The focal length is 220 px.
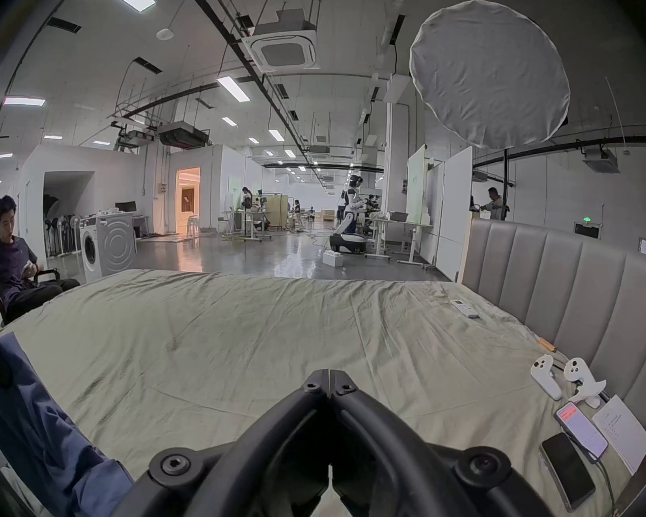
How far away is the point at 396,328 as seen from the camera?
23.40 inches

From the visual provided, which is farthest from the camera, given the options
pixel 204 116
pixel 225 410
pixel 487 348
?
pixel 204 116

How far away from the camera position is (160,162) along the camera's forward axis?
5.790m

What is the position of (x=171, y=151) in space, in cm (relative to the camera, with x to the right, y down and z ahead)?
(-525.2, -379.8, 610.9)

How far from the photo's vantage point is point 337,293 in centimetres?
85.9

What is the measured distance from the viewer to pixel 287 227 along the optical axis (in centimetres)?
725.6

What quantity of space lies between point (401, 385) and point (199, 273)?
3.389ft

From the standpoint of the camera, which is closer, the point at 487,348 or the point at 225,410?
the point at 225,410

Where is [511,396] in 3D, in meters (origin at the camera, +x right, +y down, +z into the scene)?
(0.383, 0.271, 0.283)

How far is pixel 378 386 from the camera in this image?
14.53 inches

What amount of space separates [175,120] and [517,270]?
27.734 feet

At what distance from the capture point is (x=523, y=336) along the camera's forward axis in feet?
1.583

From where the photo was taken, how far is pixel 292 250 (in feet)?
14.928

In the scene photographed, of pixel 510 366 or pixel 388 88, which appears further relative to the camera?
pixel 388 88

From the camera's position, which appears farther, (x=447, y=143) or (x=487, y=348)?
(x=447, y=143)

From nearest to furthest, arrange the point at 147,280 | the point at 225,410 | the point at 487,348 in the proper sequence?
1. the point at 225,410
2. the point at 487,348
3. the point at 147,280

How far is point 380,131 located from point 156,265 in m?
6.991

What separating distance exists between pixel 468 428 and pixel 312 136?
8.486 meters

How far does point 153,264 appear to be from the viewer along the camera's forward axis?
10.416ft

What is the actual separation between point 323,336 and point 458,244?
2623 millimetres

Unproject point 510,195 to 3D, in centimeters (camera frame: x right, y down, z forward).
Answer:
(680.6, -246.5, 611.3)

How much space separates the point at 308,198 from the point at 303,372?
7.309 metres

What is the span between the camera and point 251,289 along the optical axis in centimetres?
86.1
